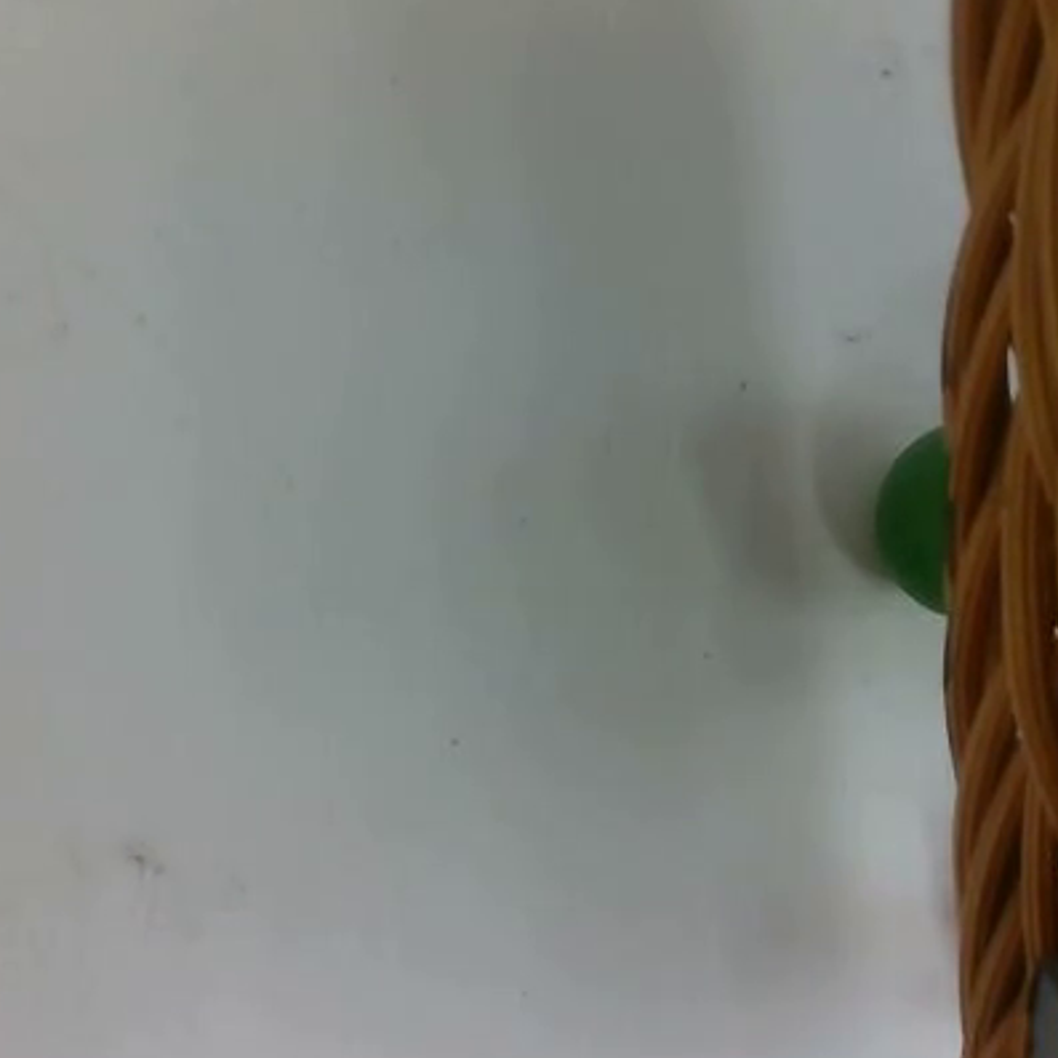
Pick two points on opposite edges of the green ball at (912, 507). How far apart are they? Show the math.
Physical size ≈ 3.4 cm
Edges: (912, 443), (912, 595)
Size in pixels = 595 − 443 = 152 px
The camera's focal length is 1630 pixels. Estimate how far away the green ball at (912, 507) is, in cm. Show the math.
Distance = focal length × physical size ÷ size in pixels = 1630 × 3.4 ÷ 152 = 36.5 cm
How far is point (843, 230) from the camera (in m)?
0.378
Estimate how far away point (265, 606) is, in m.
0.298
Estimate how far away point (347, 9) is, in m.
0.315
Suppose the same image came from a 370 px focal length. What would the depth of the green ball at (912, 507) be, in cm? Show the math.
Distance = focal length × physical size ÷ size in pixels = 370 × 3.4 ÷ 152 = 8.3 cm
